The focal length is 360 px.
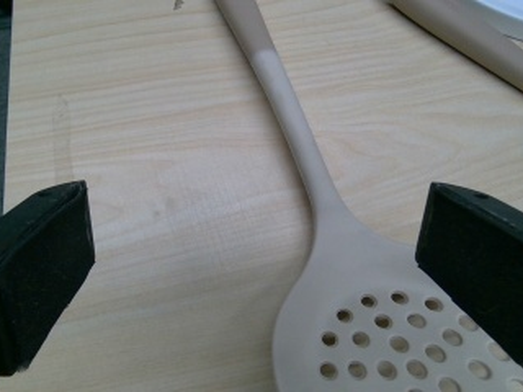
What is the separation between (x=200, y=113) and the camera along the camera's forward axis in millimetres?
201

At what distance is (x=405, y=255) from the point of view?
16.5cm

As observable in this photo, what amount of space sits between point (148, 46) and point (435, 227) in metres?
0.198

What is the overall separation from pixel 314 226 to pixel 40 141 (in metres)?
0.155

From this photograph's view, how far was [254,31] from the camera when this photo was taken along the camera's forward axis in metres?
0.206

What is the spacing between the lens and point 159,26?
22.5 cm

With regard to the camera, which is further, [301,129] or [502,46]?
[502,46]

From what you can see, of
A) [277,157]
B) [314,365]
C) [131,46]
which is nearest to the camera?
[314,365]

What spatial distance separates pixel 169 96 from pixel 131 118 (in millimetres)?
25

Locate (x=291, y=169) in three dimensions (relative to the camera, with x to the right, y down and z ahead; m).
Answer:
(0.016, -0.014, 0.190)

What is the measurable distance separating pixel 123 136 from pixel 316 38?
13.6 cm

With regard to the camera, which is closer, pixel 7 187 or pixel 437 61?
pixel 7 187

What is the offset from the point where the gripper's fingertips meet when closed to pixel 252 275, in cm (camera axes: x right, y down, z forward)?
(-0.4, 3.5, 5.4)

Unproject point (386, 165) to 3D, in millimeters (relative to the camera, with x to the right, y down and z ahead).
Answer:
(66, -16, 196)

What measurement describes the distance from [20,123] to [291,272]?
17.2 centimetres

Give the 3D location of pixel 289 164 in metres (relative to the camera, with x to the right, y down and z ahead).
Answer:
(0.015, -0.017, 0.191)

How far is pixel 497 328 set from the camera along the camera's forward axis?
0.080 meters

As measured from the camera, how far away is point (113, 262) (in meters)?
0.163

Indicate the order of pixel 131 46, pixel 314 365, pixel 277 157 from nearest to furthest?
pixel 314 365, pixel 277 157, pixel 131 46

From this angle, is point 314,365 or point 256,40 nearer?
point 314,365

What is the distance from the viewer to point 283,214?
0.179m

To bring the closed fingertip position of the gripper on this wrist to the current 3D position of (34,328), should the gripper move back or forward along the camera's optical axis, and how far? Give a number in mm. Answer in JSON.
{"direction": "back", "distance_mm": 45}

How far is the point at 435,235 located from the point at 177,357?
11.3 cm

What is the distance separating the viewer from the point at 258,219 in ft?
0.582

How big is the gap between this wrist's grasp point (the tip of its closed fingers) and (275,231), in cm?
6.6

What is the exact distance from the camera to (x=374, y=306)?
0.506ft

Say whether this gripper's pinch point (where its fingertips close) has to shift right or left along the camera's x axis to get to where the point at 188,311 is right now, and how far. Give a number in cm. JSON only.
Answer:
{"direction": "left", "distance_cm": 3.2}
